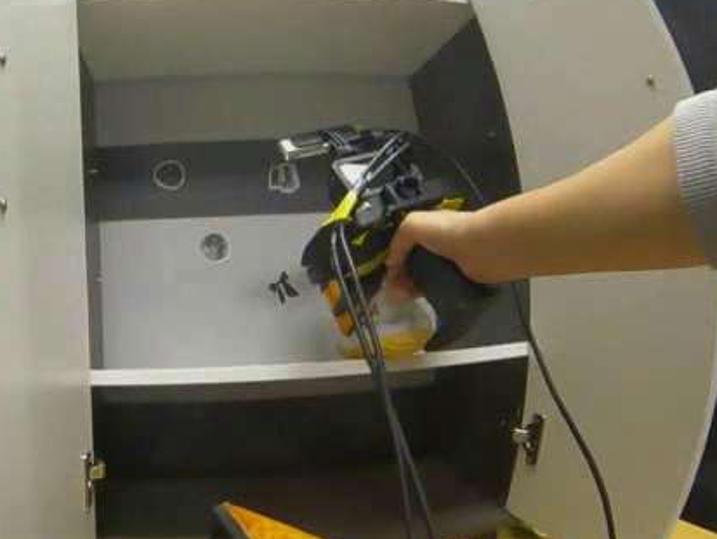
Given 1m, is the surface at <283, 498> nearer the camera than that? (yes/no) yes
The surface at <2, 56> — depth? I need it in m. Somewhere near 0.235m.
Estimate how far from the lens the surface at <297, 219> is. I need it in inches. 29.1in.
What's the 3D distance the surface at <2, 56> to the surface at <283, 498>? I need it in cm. Around 55.9cm, point to point.
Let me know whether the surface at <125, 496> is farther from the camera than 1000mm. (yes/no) no
